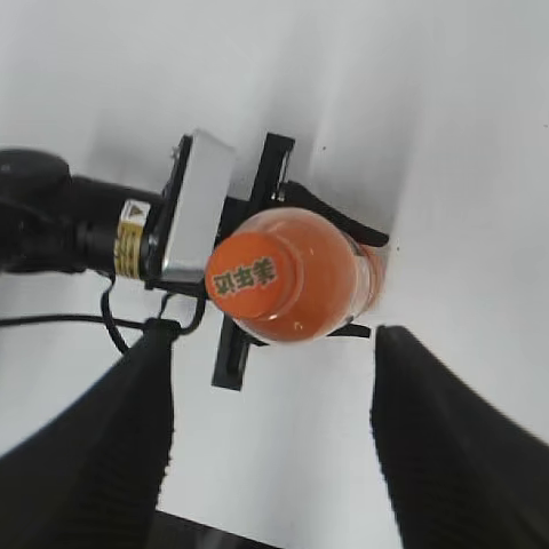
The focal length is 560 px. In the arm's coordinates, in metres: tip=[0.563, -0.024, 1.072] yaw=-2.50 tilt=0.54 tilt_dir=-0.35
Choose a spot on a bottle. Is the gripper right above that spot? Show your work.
Bottle: at (340, 280)
Spot straight below the gripper: (396, 297)
Offset right in the image ≈ -0.005 m
Offset up in the image ≈ 0.017 m
Image right, in the arm's axes = (cos(yaw), sin(yaw)) = (cos(-2.50), sin(-2.50)) = (-0.801, -0.598)
Image up, in the arm's axes = (-sin(yaw), cos(yaw)) = (0.598, -0.801)
Move = offset right · image right + offset up · image up = -0.005 · (-0.801, -0.598) + 0.017 · (0.598, -0.801) = (0.014, -0.011) m
Target = tip + move = (0.563, -0.024) + (0.014, -0.011) = (0.577, -0.035) m
Length of the move = √(0.014² + (-0.011)²) = 0.018 m
Lined up (within 0.02 m)? 0.018 < 0.02, so yes
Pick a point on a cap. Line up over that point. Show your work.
Cap: at (249, 278)
Spot straight below the gripper: (396, 297)
Offset right in the image ≈ -0.028 m
Offset up in the image ≈ 0.020 m
Image right, in the arm's axes = (cos(yaw), sin(yaw)) = (cos(-2.50), sin(-2.50)) = (-0.801, -0.598)
Image up, in the arm's axes = (-sin(yaw), cos(yaw)) = (0.598, -0.801)
Move = offset right · image right + offset up · image up = -0.028 · (-0.801, -0.598) + 0.020 · (0.598, -0.801) = (0.034, 0.001) m
Target = tip + move = (0.563, -0.024) + (0.034, 0.001) = (0.597, -0.023) m
Length of the move = √(0.034² + 0.001²) = 0.034 m
Lined up to begin with (within 0.02 m)? 0.034 ≥ 0.02, so no
